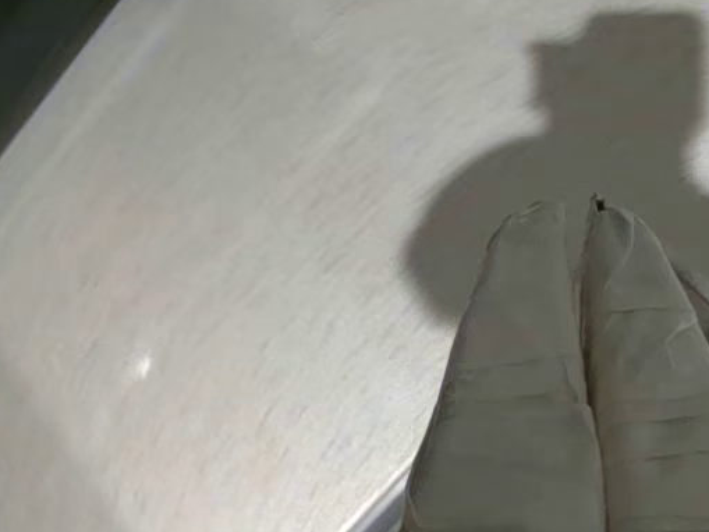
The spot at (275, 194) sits 43.2 cm from the camera.
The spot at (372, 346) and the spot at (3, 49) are 21.8 cm apart.
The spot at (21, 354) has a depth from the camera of 47.8 cm.
